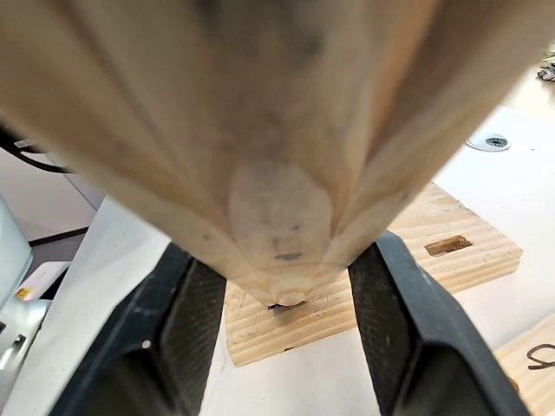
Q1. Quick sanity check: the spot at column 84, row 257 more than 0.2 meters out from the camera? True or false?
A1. True.

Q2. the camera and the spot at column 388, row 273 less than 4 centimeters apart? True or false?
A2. False.

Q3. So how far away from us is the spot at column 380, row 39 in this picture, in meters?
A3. 0.03 meters.

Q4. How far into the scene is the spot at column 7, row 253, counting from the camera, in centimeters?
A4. 22 centimeters.

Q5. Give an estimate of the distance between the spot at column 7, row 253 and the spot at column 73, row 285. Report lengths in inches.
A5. 3 inches.

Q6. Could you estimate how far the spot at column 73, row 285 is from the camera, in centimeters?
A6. 29 centimeters.

